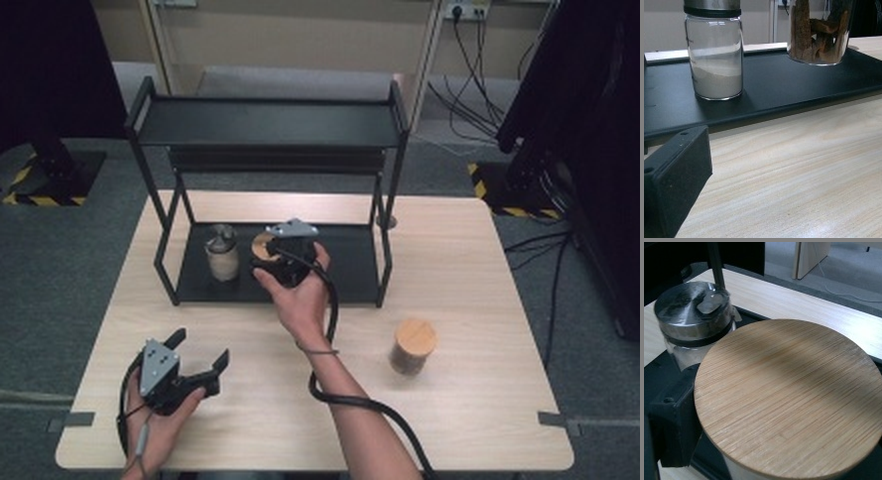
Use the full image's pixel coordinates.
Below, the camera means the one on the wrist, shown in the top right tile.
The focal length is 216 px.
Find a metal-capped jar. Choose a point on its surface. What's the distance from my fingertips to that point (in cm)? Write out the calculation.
Where the fingertips would meet: at (802, 133), depth ≈ 11.4 cm
Metal-capped jar: at (713, 51), depth ≈ 21.3 cm
Ahead = object depth - fingertip depth = 21.3 - 11.4 = 9.9 cm
Right of the fingertips ≈ -8.0 cm
Down from the fingertips ≈ -7.5 cm
Distance = √(ahead² + right² + down²) = √(9.9² + (-8.0)² + (-7.5)²) = 14.8 cm
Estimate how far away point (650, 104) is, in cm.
22.9
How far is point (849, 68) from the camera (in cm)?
35.7
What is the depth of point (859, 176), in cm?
17.5
